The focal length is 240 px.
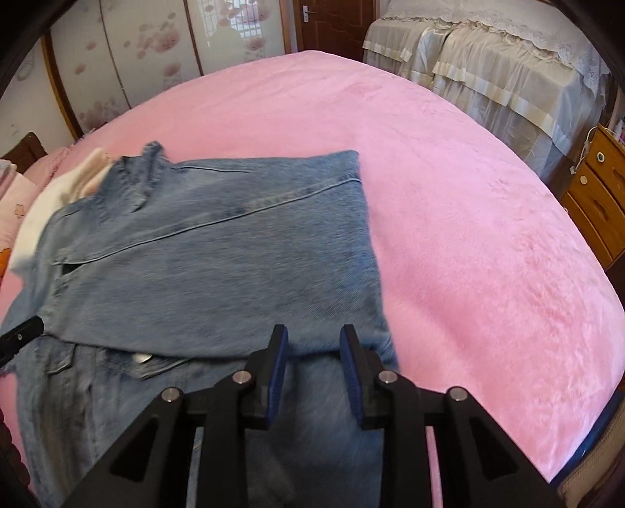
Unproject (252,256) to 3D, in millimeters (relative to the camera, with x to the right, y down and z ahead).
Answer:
(-50, -11, 193)

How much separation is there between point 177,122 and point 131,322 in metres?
0.522

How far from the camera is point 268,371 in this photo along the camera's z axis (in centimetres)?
8.5

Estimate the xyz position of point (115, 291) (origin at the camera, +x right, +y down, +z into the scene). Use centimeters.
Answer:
(-20.8, 2.3, 18.8)

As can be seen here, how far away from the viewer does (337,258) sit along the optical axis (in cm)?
17.8

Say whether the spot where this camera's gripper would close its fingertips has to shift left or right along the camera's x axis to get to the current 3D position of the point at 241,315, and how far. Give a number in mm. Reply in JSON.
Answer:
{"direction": "left", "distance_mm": 52}

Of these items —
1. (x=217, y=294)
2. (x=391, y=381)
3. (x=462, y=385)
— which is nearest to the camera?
(x=391, y=381)

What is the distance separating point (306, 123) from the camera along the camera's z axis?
325 millimetres

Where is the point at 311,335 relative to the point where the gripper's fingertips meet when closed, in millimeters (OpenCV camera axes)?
(-2, 5, 19)

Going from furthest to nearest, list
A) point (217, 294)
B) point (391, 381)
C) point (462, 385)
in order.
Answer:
point (217, 294) > point (462, 385) > point (391, 381)

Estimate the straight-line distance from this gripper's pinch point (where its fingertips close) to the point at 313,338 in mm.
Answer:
19

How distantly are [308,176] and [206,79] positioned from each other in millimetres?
1123

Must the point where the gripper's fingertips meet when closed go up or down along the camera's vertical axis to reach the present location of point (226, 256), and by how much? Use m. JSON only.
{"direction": "up", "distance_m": 0.048}

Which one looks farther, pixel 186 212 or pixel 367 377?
pixel 186 212

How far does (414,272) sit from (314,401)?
0.397 ft

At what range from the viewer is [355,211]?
199 mm

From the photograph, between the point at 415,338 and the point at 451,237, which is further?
the point at 451,237

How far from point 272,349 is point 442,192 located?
0.230 meters

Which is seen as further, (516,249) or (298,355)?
(516,249)

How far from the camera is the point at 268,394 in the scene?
0.074 m

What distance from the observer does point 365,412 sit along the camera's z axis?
0.067 metres

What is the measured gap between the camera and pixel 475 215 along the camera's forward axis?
20.4cm

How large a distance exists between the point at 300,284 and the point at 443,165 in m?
0.234

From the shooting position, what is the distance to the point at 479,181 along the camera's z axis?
234 mm

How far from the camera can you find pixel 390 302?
6.65 inches

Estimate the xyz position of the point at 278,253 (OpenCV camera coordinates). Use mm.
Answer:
(-28, -13, 191)

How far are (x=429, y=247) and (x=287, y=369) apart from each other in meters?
0.149
